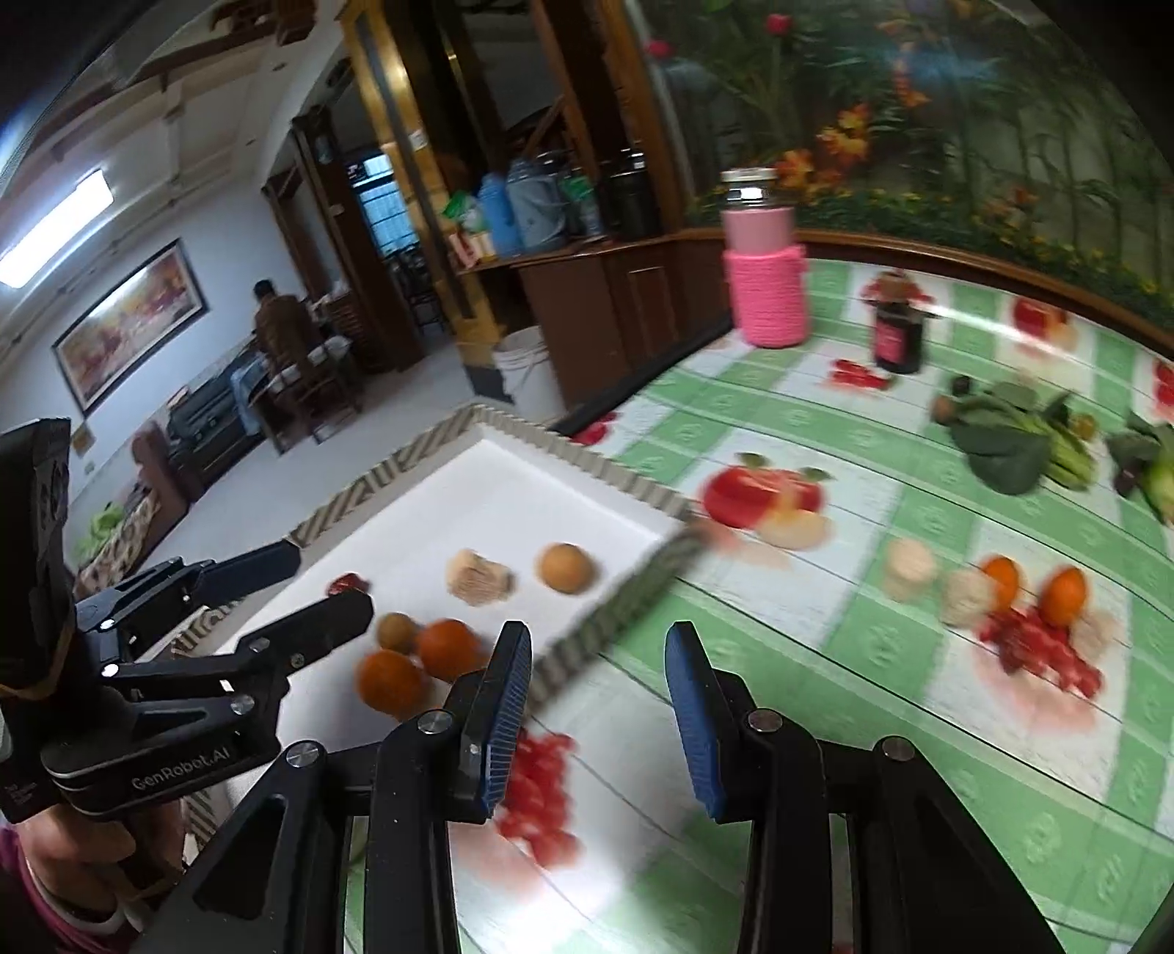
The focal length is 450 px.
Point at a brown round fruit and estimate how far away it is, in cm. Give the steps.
Location: (564, 568)
Endpoints: (540, 555), (592, 581)
Size in pixels = sqrt((592 - 540)^2 + (581 - 555)^2) = 58 px
Physical size ≈ 3.0 cm
Distance = focal length * physical size / size in pixels = 450 * 3.0 / 58 = 23.3 cm
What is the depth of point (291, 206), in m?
2.973
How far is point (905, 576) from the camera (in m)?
0.181
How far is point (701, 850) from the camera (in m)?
0.138
